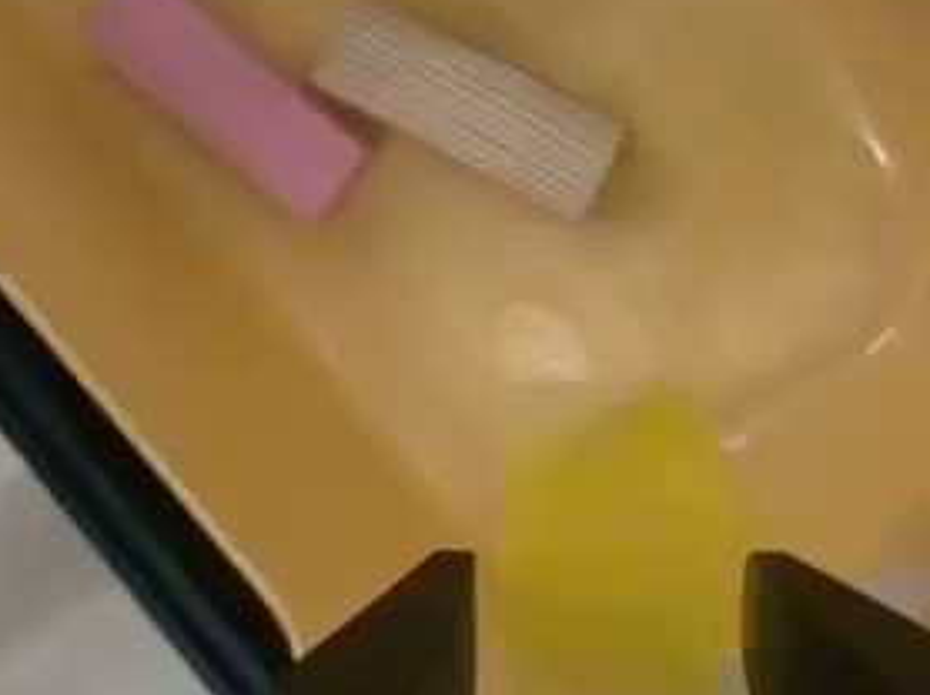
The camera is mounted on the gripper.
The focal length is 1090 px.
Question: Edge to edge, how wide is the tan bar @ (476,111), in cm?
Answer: ~2.5 cm

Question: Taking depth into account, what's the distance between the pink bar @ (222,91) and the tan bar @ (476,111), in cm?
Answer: ~6.5 cm

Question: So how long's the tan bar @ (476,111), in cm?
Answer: ~7.3 cm

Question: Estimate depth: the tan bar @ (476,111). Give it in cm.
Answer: ~25.8 cm

